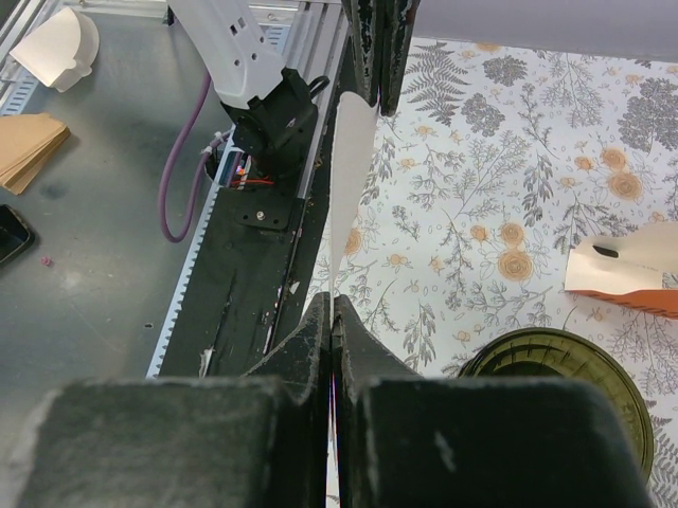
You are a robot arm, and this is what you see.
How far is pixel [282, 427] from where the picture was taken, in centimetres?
4.0 cm

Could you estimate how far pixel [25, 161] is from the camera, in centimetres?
56.3 cm

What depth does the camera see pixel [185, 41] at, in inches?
26.0 in

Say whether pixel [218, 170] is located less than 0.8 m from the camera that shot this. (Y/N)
Y

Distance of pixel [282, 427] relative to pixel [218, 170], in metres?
0.565 m

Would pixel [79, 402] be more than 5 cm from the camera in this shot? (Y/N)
N

